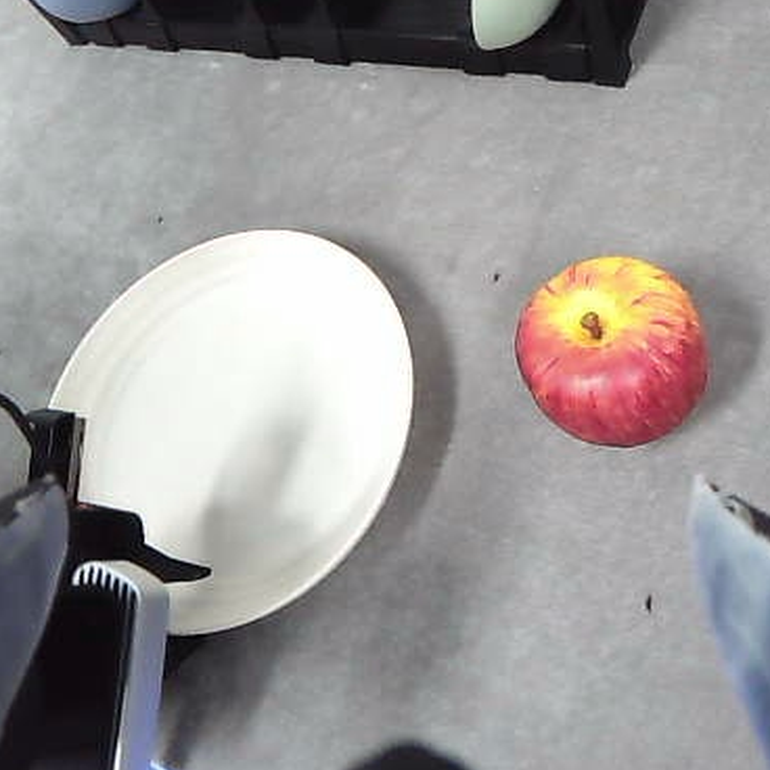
If you counted objects on each side of the photo's vertical midline, which side's count, left or right, would include the apple at (612, 344)? Answer: right
Mirror this picture across its horizontal midline: is the apple at (612, 344) now right or left of centre? Answer: right
